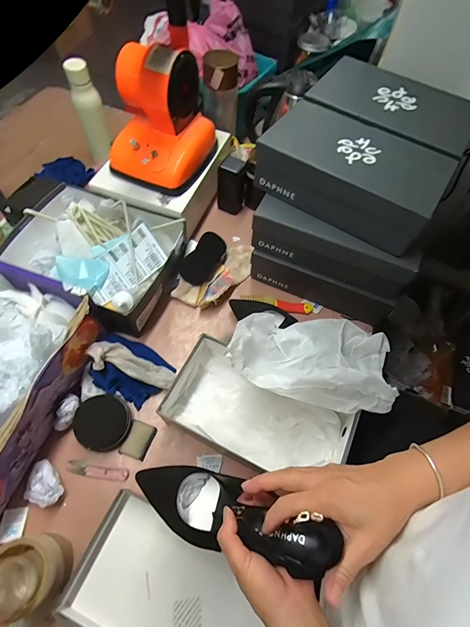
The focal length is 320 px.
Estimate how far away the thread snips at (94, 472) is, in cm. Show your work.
Endpoints: (68, 465), (129, 477)
Real size ~ 10.3 cm
Apparent size = sqrt((129 - 68)**2 + (477 - 465)**2) = 62 px
Depth = focal length * real size / apparent size = 320 * 10.3 / 62 = 53.2 cm
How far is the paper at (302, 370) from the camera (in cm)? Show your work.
Endpoints: (227, 345), (398, 395)
Real size ~ 29.1 cm
Apparent size = sqrt((398 - 227)**2 + (395 - 345)**2) = 178 px
Depth = focal length * real size / apparent size = 320 * 29.1 / 178 = 52.3 cm
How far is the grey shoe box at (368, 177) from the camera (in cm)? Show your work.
Endpoints: (263, 133), (431, 216)
Real size ~ 32.7 cm
Apparent size = sqrt((431 - 263)**2 + (216 - 133)**2) = 187 px
Depth = focal length * real size / apparent size = 320 * 32.7 / 187 = 56.0 cm
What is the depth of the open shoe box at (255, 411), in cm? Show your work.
Endpoints: (176, 374), (346, 460)
Real size ~ 33.1 cm
Apparent size = sqrt((346 - 176)**2 + (460 - 374)**2) = 191 px
Depth = focal length * real size / apparent size = 320 * 33.1 / 191 = 55.5 cm
